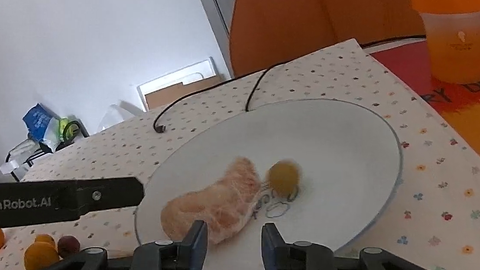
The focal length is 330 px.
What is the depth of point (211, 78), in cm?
172.3
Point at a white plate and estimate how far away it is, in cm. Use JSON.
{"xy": [354, 143], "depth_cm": 25.0}
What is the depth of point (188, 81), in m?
1.748
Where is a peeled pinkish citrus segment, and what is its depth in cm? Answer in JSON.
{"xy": [219, 203], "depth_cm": 23.6}
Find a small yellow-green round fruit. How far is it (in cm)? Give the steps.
Position in the image: (283, 177)
Opposite edges: (275, 164), (295, 195)
Span in the image = sqrt((295 - 275)^2 + (195 - 164)^2) = 37 px
Real span ≈ 3.0 cm
Depth = focal length * real span / span in the image = 330 * 3.0 / 37 = 26.8 cm
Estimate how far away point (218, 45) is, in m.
1.677
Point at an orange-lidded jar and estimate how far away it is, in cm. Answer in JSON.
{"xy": [455, 32], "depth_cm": 27.0}
